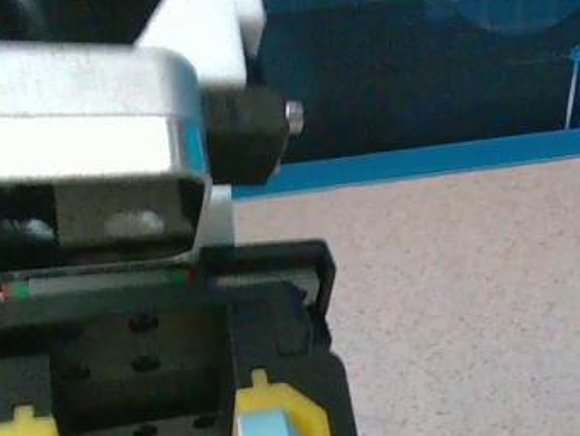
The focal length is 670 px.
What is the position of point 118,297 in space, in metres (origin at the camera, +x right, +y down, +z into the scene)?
(-0.038, 0.018, 0.157)

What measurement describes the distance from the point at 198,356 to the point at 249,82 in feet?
0.245

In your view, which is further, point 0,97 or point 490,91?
point 490,91

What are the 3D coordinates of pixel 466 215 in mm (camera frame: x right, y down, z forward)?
(181, -3, 671)

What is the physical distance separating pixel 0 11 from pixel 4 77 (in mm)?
96

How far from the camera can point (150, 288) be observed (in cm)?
16.1

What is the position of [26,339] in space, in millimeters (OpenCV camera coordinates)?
(-56, 27, 151)

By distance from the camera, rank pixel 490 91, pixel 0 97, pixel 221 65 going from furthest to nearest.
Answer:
pixel 490 91
pixel 221 65
pixel 0 97

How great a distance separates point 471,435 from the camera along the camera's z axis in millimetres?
466

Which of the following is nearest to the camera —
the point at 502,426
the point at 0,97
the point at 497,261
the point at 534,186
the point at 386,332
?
the point at 0,97

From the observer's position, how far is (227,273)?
0.172 metres

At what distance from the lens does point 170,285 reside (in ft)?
0.533

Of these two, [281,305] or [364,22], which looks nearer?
[281,305]

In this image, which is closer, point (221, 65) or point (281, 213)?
point (221, 65)

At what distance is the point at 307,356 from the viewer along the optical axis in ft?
0.504

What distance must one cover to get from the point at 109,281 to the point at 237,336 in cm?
3.2

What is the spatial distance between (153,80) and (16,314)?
6.9 cm

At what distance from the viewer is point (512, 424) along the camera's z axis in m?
0.467

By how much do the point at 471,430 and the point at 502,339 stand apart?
0.313 feet

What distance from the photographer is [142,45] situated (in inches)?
4.88

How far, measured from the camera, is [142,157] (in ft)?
0.346

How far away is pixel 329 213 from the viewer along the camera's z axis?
702 mm
